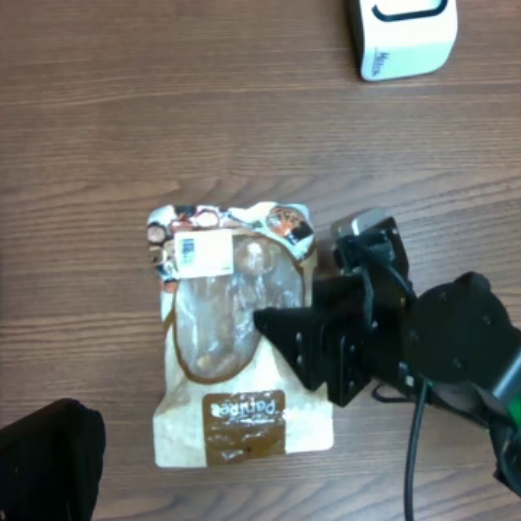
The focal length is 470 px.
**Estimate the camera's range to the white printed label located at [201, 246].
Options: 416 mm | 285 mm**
416 mm

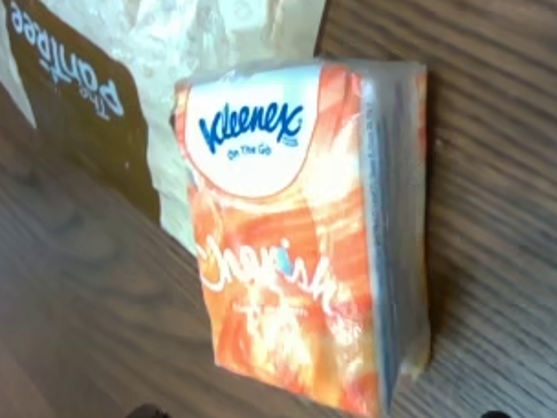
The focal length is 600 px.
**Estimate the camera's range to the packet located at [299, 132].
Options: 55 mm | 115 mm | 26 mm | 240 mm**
115 mm

